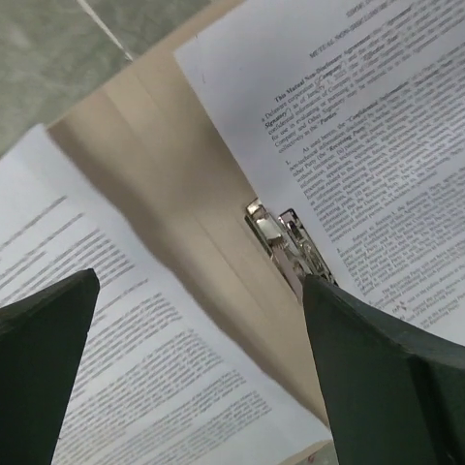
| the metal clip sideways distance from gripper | 5 centimetres to the right. |
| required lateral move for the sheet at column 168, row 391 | Left. |
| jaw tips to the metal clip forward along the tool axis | 7 centimetres. |
